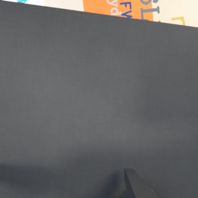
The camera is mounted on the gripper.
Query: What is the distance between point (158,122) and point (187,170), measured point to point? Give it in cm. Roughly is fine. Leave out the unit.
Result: 4
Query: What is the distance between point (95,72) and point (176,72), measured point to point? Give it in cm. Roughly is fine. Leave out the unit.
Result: 5
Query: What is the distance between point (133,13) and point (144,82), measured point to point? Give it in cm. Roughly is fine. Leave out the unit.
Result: 5
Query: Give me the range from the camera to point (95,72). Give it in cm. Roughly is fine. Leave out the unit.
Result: 10
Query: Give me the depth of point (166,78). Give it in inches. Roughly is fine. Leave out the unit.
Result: 4
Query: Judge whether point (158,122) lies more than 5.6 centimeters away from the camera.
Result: Yes.
